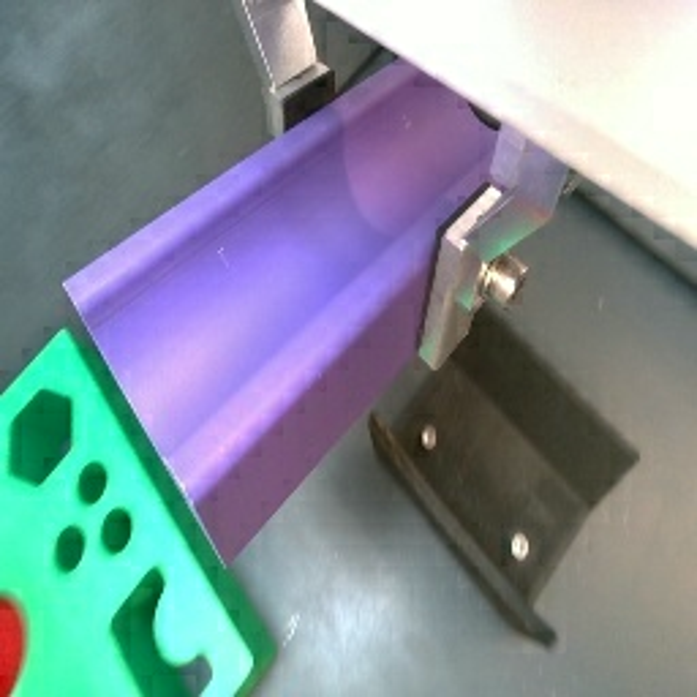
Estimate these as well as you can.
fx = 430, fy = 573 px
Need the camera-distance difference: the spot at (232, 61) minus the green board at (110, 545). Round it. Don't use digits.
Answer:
Eight centimetres
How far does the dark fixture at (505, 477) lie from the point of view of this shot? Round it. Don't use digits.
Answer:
Twenty-eight centimetres
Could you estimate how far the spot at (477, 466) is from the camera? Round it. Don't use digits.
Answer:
Twenty-nine centimetres
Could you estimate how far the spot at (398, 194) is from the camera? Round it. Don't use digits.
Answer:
Fourteen centimetres
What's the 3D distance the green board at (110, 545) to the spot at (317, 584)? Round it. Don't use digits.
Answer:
Thirteen centimetres
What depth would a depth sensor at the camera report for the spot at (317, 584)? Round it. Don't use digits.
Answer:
Twenty-nine centimetres
